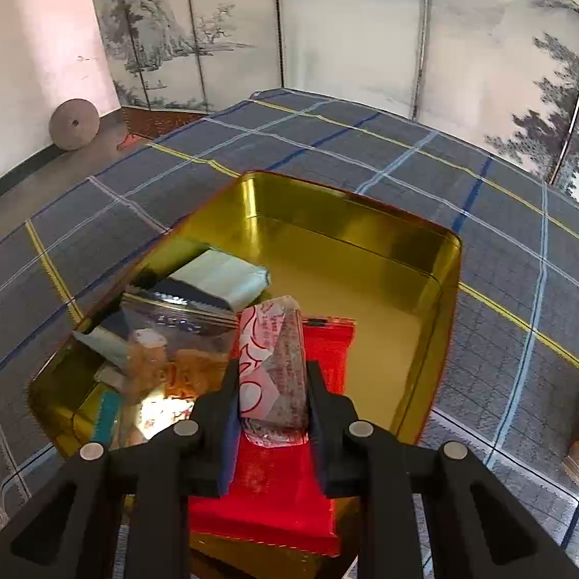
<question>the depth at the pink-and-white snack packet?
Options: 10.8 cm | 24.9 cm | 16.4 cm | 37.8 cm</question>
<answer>10.8 cm</answer>
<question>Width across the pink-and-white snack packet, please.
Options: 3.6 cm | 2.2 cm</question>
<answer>2.2 cm</answer>
